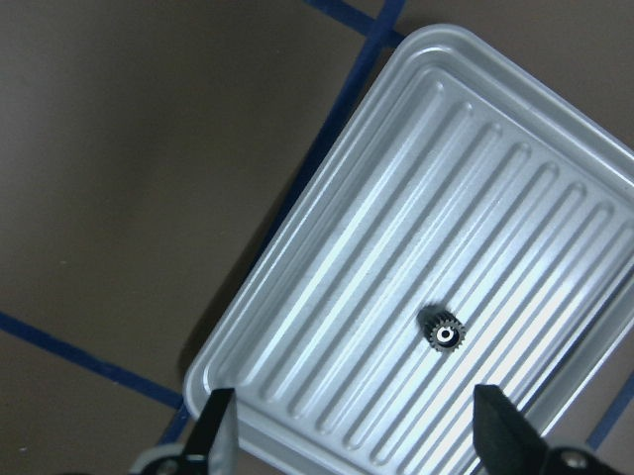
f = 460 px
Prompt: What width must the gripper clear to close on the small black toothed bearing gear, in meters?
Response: 0.020 m.

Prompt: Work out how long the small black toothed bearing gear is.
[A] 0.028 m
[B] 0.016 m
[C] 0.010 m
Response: [A] 0.028 m

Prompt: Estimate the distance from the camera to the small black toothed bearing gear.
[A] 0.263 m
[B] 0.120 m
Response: [A] 0.263 m

